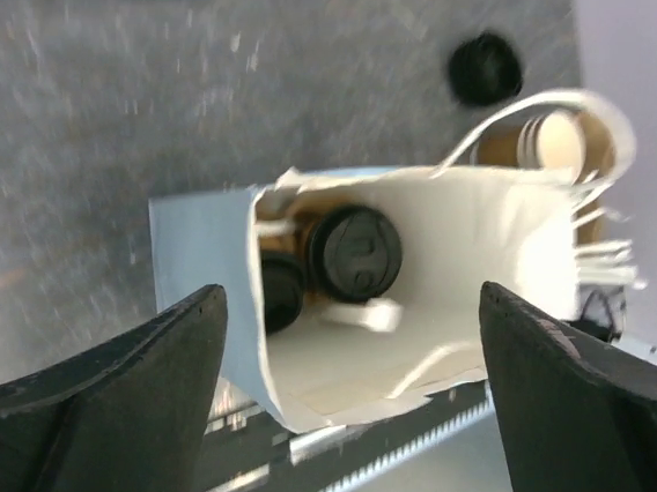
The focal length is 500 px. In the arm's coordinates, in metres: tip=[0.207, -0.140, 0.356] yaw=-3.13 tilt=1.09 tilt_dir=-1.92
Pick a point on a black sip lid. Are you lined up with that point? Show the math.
Black sip lid: at (354, 253)
Spot straight below the gripper: (134, 285)
Gap right in the picture ≈ 0.152 m
Gap up in the picture ≈ 0.025 m
Picture right, in the arm's axes = (cos(yaw), sin(yaw)) = (cos(-3.13), sin(-3.13)) = (-1.000, -0.012)
Picture up, in the arm's axes = (-sin(yaw), cos(yaw)) = (0.012, -1.000)
Move = gap right × picture right + gap up × picture up = 0.152 × (-1.000, -0.012) + 0.025 × (0.012, -1.000) = (-0.152, -0.027) m
New position = tip + move = (0.207, -0.140) + (-0.152, -0.027) = (0.055, -0.167) m
Distance to move = √((-0.152)² + (-0.027)²) = 0.154 m
Lined up (within 0.02 m)? 0.154 ≥ 0.02, so no
